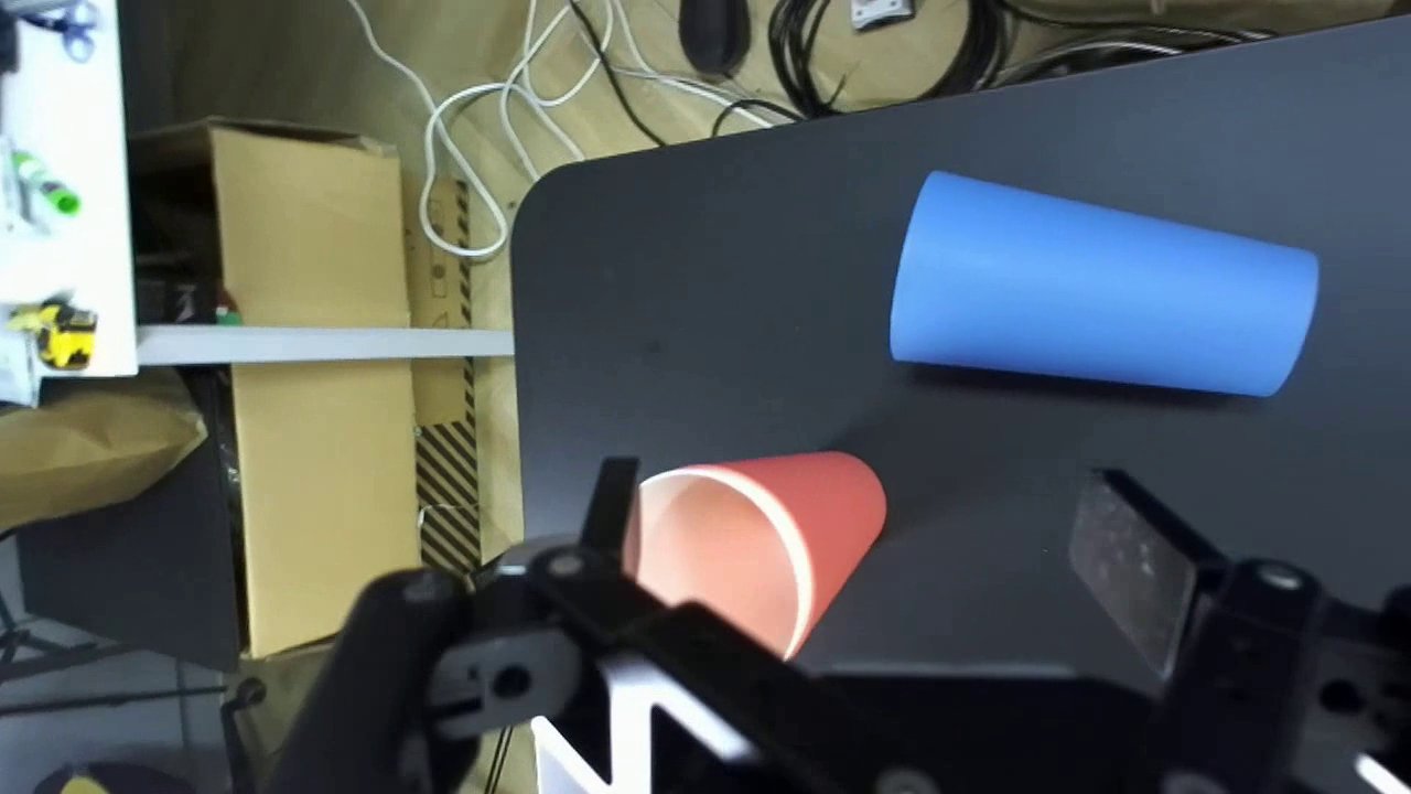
From this photo, how wide is the blue cup located at (1103, 288) (centimetres)?
Answer: 7.1
How much is the distance from the reddish-orange cup located at (832, 507) to the blue cup located at (1103, 288) (centimetres)?
Answer: 14.2
Give me the depth of the blue cup located at (1103, 288). In centimetres, please.
Answer: 32.6
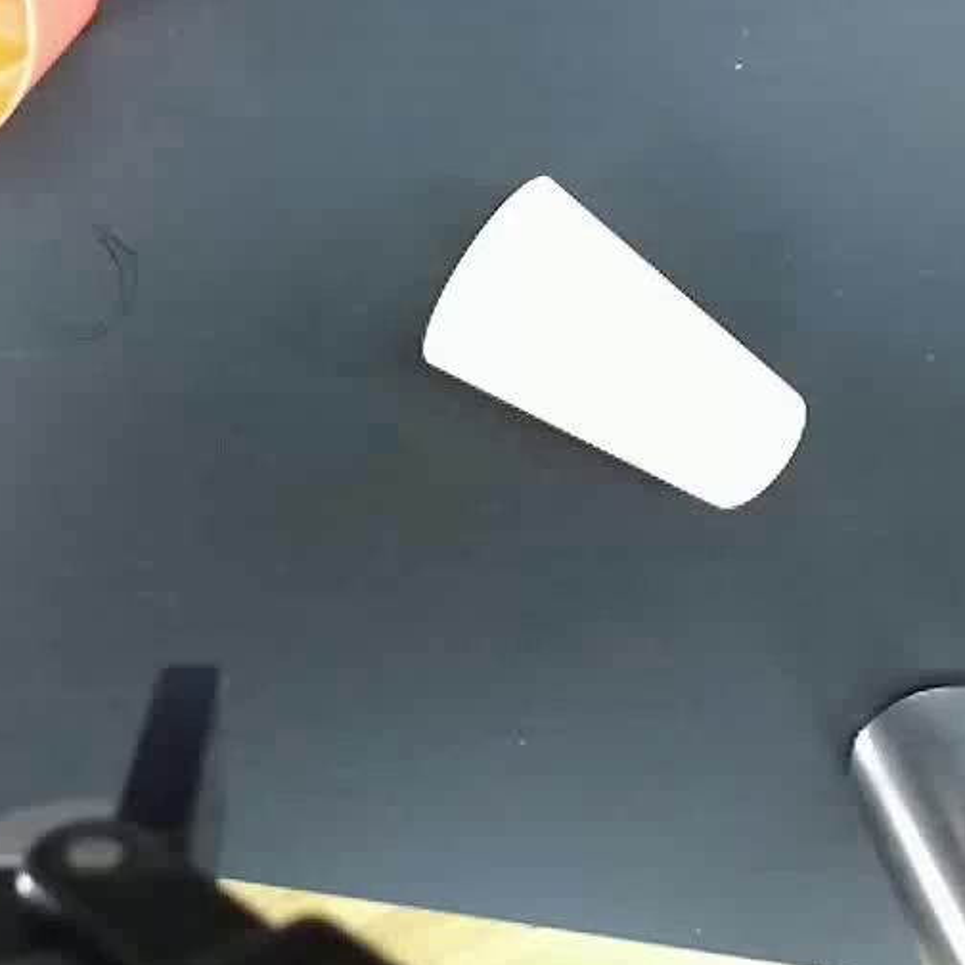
From this photo, how wide is the white cup (centimetres)?
Answer: 8.0
Give me the depth of the white cup. In centimetres, please.
Answer: 61.8
